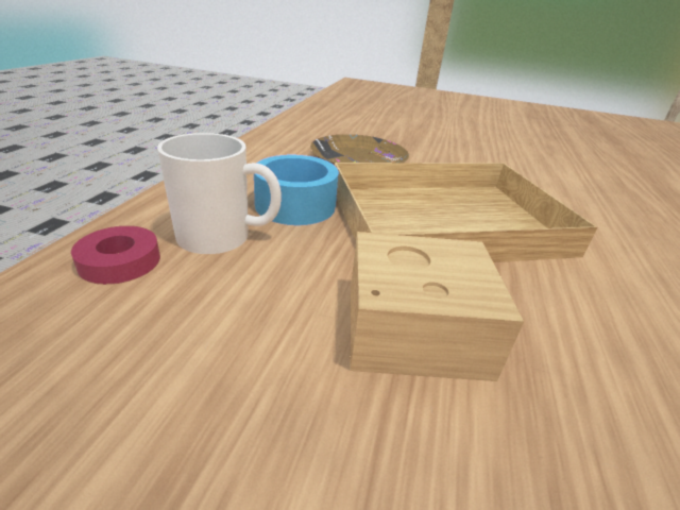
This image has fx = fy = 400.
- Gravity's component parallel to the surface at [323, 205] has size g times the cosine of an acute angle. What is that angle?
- Around 0 deg
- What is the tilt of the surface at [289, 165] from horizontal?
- Around 90 deg
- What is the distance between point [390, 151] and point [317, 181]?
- Around 27cm
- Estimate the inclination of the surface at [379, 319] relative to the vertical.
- Around 0 deg
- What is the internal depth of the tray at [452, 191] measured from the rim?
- Around 4cm
